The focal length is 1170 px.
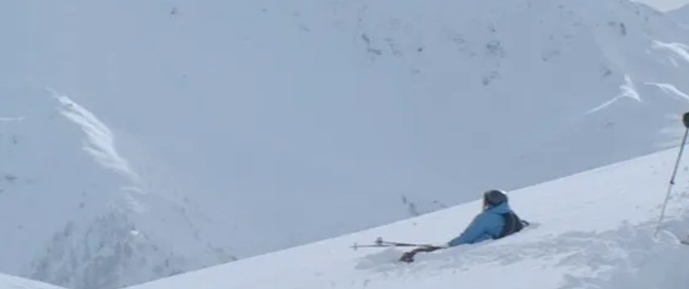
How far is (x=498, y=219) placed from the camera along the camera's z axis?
11.2 m

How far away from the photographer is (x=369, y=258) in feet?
37.5

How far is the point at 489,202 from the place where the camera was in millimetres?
11474

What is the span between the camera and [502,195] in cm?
1153

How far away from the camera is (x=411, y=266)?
34.6ft

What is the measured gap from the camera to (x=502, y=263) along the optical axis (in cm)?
947

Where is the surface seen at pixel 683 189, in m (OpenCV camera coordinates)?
(3.37, 0.45, 11.45)

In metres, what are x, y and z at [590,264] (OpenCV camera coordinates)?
(1.77, 0.86, 8.34)

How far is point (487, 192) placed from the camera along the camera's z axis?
11.7 m

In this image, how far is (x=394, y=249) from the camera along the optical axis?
11.8m

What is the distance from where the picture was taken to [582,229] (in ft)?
33.2
